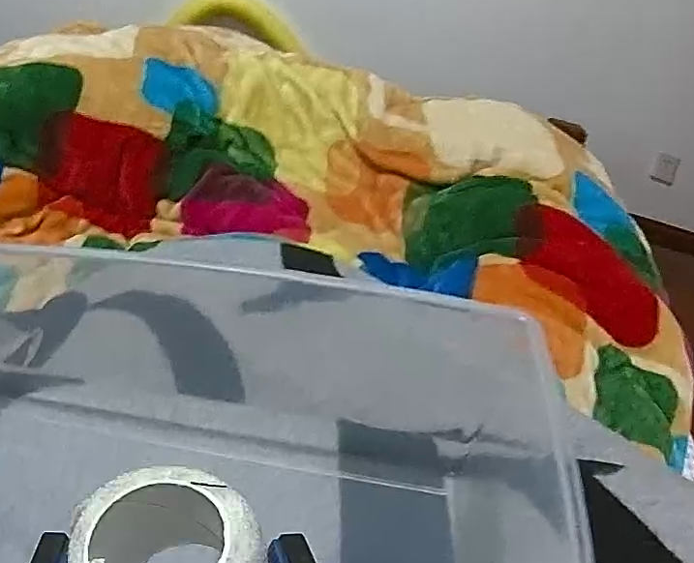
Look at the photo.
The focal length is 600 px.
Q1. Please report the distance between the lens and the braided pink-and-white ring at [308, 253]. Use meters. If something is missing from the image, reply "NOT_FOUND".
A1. NOT_FOUND

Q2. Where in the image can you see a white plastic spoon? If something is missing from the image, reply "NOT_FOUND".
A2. NOT_FOUND

